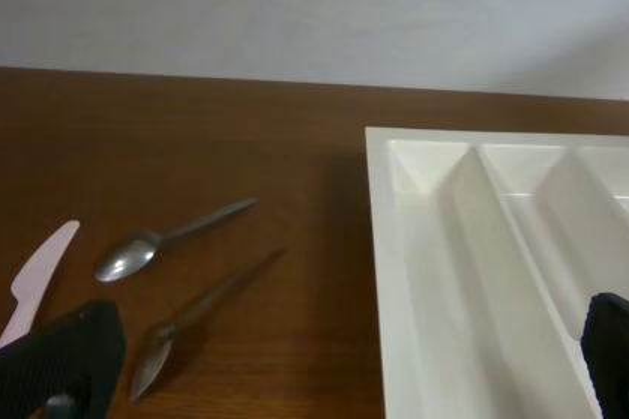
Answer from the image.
> To place the white plastic knife at (30, 283) at the tray at (530, 221), which direction across the image would it travel, left or right? Return JSON.
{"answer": "right"}
> With fingertips that can travel 100 millimetres in a straight line, would the gripper fail to reach the metal spoon at (126, 259)? Return JSON.
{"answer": true}
